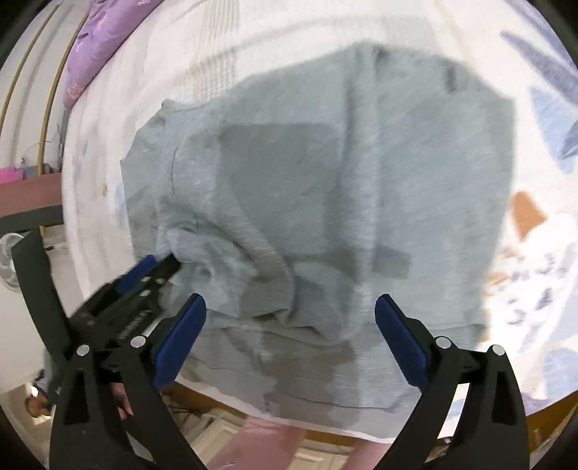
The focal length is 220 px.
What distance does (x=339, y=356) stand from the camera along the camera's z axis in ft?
0.595

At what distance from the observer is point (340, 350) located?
181 mm

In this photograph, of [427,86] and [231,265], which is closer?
[427,86]

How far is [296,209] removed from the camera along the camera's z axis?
17.4 centimetres

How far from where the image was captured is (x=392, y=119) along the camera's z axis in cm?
13.5

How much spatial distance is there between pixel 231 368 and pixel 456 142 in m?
0.325

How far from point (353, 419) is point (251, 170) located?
0.918 feet

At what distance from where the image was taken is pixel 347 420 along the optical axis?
18.2 centimetres

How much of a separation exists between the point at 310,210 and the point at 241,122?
0.332ft

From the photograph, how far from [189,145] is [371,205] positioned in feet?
0.581

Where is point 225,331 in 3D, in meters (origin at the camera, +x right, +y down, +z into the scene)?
(-0.067, 0.104, 0.225)

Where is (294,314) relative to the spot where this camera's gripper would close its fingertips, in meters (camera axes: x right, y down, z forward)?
(0.006, 0.031, 0.057)

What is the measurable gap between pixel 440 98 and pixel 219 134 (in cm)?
19.6

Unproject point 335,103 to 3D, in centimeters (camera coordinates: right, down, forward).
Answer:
(3.8, -10.3, 14.7)

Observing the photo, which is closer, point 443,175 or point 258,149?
point 443,175

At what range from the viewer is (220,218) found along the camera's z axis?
0.194 meters

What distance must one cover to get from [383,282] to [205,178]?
0.179 meters

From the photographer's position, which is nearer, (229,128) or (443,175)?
(443,175)

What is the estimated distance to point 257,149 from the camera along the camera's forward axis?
17.8cm

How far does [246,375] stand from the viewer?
22.8cm

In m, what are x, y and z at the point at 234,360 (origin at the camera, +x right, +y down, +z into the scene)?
(-0.062, 0.144, 0.230)

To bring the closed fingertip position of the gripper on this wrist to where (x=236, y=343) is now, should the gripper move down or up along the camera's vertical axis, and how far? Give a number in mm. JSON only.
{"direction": "down", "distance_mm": 80}

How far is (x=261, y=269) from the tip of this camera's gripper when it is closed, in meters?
0.067

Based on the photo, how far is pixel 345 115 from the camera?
0.481ft

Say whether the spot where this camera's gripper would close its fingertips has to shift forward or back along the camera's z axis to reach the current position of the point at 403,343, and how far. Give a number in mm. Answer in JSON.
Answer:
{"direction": "back", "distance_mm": 51}
